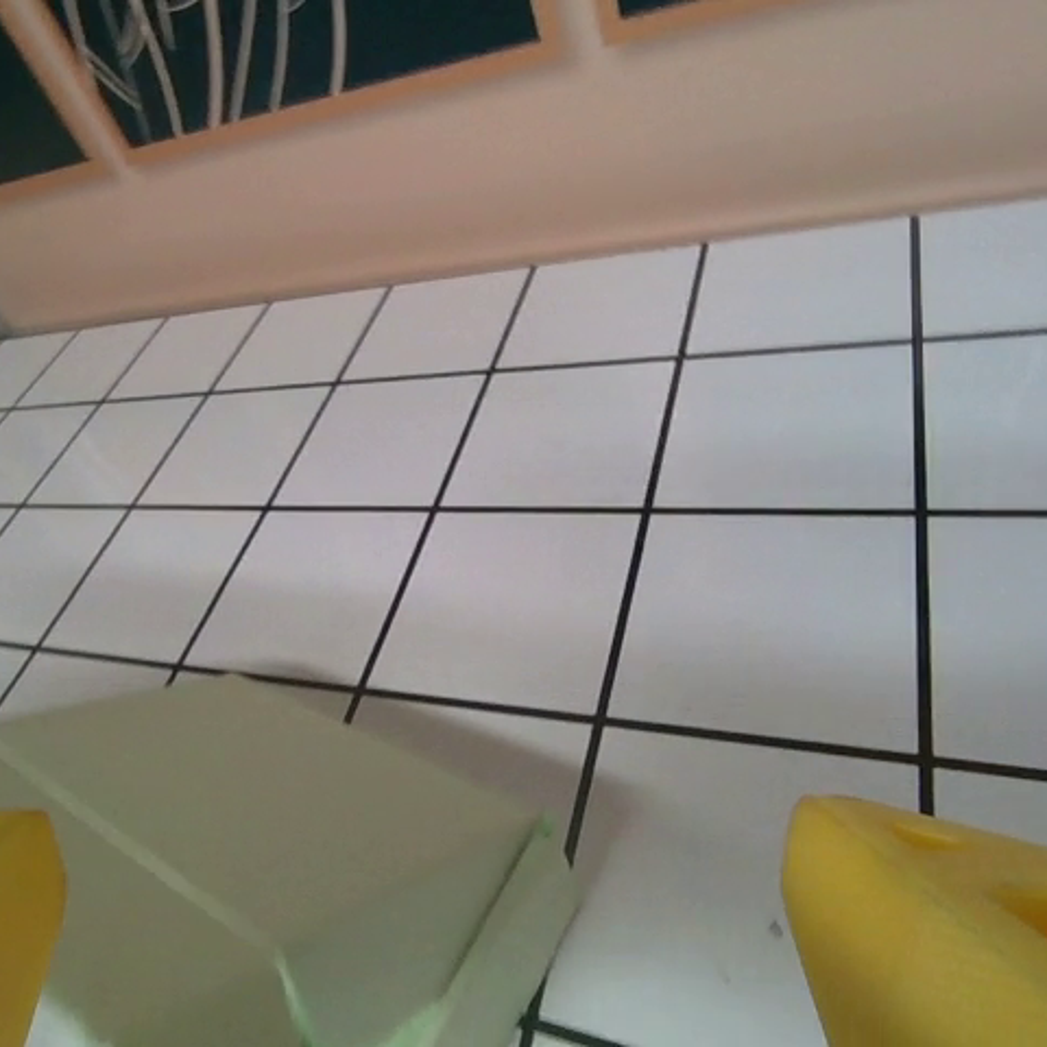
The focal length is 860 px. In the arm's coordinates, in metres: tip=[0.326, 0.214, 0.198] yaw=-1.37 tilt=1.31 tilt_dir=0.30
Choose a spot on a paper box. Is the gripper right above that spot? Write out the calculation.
Paper box: at (291, 884)
Spot straight below the gripper: below the picture
Error right in the picture ≈ -0.062 m
Error up in the picture ≈ 0.044 m
Picture right, in the arm's axes = (cos(yaw), sin(yaw)) = (cos(-1.37), sin(-1.37)) = (0.199, -0.980)
Picture up, in the arm's axes = (-sin(yaw), cos(yaw)) = (0.980, 0.199)
Move = error right · picture right + error up · picture up = -0.062 · (0.199, -0.980) + 0.044 · (0.980, 0.199) = (0.031, 0.070) m
Goal = tip + move = (0.326, 0.214) + (0.031, 0.070) = (0.357, 0.284) m
Length of the move = √(0.031² + 0.070²) = 0.077 m
Lined up (within 0.02 m)? 0.077 ≥ 0.02, so no
